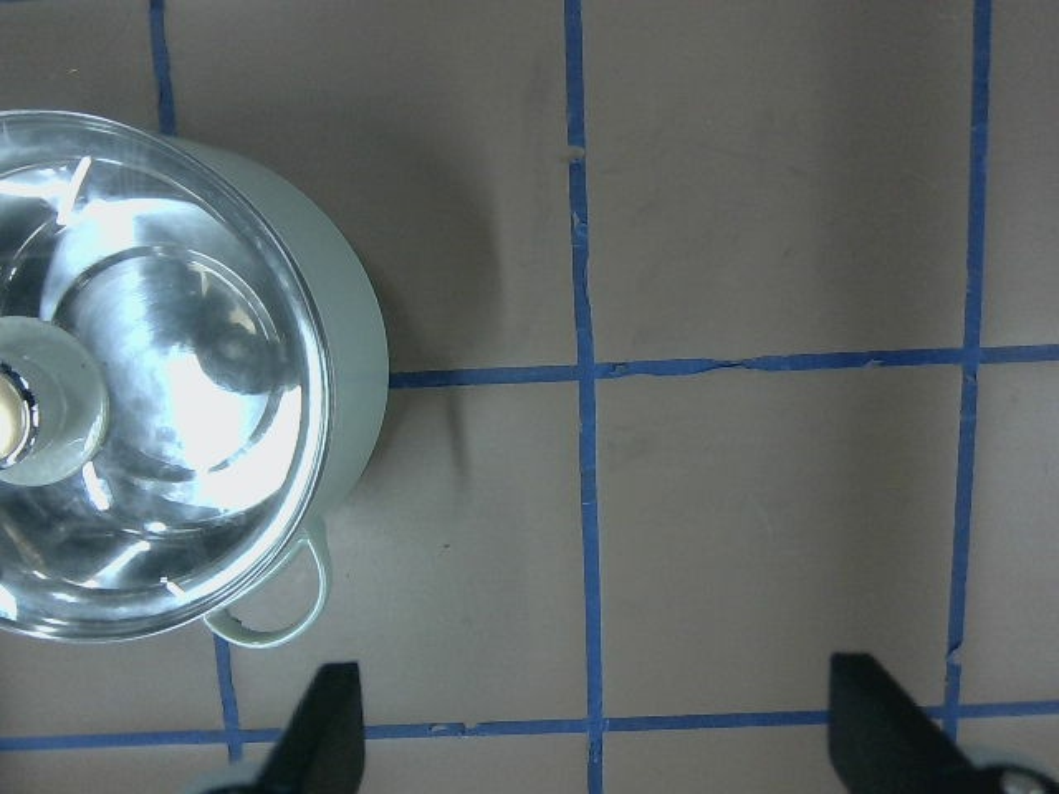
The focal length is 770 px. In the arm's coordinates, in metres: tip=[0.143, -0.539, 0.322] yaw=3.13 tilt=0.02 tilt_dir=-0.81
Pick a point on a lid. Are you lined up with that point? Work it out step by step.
Lid: pixel (182, 364)
Where the gripper would land: (560, 439)
Offset right in the image ≈ -0.214 m
Offset up in the image ≈ 0.055 m
Image right, in the arm's axes = (cos(yaw), sin(yaw)) = (cos(3.13), sin(3.13)) = (-1.000, 0.012)
Image up, in the arm's axes = (-sin(yaw), cos(yaw)) = (-0.012, -1.000)
Move = offset right × image right + offset up × image up = -0.214 × (-1.000, 0.012) + 0.055 × (-0.012, -1.000) = (0.213, -0.058) m
New position = tip + move = (0.143, -0.539) + (0.213, -0.058) = (0.356, -0.597) m
Length of the move = √(0.213² + (-0.058)²) = 0.221 m
Lined up (within 0.02 m)? 0.221 ≥ 0.02, so no
